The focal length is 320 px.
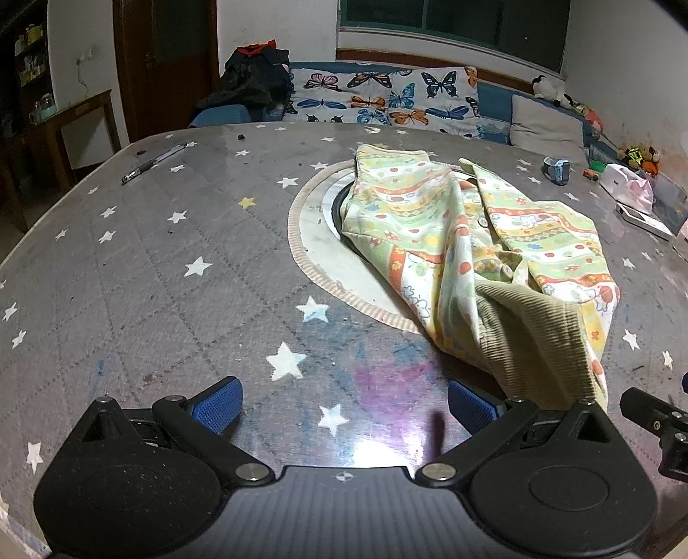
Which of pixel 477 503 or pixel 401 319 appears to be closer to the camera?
pixel 477 503

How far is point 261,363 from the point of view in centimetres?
18.2

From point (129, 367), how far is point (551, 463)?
0.221 m

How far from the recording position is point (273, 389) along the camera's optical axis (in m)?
0.171

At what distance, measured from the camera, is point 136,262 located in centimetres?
24.2

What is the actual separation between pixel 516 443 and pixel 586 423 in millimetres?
29

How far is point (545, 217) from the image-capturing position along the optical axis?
0.277 metres

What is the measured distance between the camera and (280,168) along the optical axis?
1.232 feet

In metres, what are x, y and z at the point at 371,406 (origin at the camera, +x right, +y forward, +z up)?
(0.014, 0.166, -0.056)

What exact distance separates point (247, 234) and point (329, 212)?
87mm

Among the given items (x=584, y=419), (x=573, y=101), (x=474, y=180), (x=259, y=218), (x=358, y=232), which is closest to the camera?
(x=584, y=419)

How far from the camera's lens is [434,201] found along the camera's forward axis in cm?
28.3

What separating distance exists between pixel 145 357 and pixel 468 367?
0.207 m

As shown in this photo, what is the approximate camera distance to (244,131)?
506 millimetres

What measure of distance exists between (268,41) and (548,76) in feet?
7.789

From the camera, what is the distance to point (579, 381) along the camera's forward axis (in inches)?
4.55

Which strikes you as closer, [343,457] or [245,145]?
[343,457]

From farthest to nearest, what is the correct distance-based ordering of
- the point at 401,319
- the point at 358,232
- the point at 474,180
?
the point at 474,180 > the point at 358,232 > the point at 401,319

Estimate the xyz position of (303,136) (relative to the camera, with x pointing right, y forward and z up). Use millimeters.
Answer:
(-71, 477, 277)

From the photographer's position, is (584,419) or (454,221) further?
(454,221)

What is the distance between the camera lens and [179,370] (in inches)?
6.84

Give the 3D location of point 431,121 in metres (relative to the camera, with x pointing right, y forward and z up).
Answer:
(0.504, 1.611, 1.069)

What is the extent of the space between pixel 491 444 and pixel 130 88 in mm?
2786
